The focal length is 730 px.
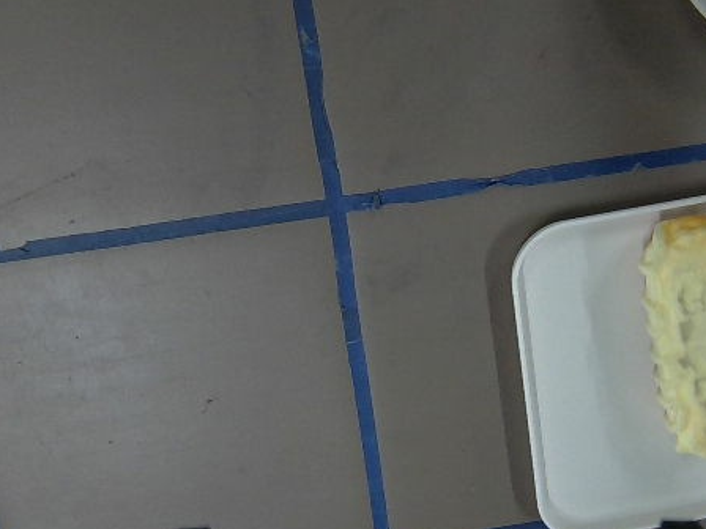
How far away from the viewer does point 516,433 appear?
0.464 metres

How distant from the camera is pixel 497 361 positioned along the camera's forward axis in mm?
449

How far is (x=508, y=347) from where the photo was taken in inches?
17.57

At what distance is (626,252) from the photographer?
1.411 feet

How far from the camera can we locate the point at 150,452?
0.457 meters

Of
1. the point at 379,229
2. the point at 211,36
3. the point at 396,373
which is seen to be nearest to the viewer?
the point at 211,36

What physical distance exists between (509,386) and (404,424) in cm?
7.1

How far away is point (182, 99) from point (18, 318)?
0.160 m

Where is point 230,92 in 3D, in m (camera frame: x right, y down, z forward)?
(-0.065, -0.093, 0.395)

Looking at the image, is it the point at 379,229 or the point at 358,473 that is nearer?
the point at 379,229

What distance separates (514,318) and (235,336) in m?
0.169

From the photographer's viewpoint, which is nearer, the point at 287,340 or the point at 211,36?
the point at 211,36

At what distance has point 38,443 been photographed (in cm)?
45.2

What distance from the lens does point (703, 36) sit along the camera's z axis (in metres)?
0.396

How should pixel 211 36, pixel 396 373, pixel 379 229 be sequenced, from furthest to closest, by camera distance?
pixel 396 373 > pixel 379 229 > pixel 211 36

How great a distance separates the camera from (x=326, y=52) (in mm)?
391

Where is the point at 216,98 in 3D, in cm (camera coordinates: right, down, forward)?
(-7.3, -8.9, 39.6)

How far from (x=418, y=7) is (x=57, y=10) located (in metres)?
0.186

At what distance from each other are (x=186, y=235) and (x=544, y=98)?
215mm

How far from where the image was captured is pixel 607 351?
44.9 centimetres

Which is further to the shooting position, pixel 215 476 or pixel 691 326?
pixel 215 476

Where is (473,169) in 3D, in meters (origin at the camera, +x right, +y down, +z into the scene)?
(0.069, -0.054, 0.413)

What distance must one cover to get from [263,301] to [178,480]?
133 millimetres
